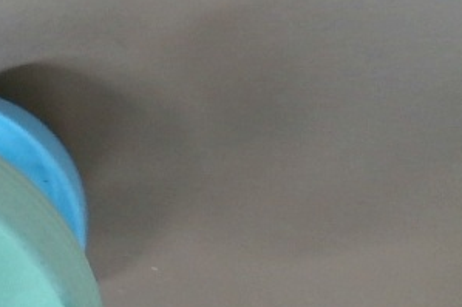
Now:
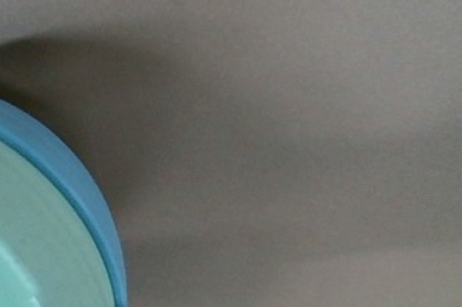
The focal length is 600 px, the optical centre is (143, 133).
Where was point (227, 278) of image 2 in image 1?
[157, 223]
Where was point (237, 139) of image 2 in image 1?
[160, 131]
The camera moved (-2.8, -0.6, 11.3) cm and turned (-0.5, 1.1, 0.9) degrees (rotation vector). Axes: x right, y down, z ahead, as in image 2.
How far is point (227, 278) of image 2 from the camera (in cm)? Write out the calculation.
Same point in image 1: (157, 223)
Lens distortion: small
With the camera's turn undone = (157, 223) rotated by (0.5, -1.1, -0.9) degrees = (147, 217)
Disparity in x = 147 - 227 = -80 px
Pixels from centre = 147 - 143 = 4 px
Depth = (focal length * move right - pixels from centre * move ahead) / disparity = (600 * (-2.8) - 4 * 11.3) / (-80) = (-1680 - 45.2) / (-80) = -1725.2 / (-80) = 21.6 cm
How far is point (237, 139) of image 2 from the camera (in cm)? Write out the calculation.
Same point in image 1: (160, 131)
Lens distortion: small
With the camera's turn undone = (160, 131) rotated by (0.5, -1.1, -0.9) degrees = (148, 126)
Disparity in x = 148 - 237 = -89 px
Pixels from centre = 148 - 143 = 5 px
Depth = (focal length * move right - pixels from centre * move ahead) / disparity = (600 * (-2.8) - 5 * 11.3) / (-89) = (-1680 - 56.5) / (-89) = -1736.5 / (-89) = 19.5 cm
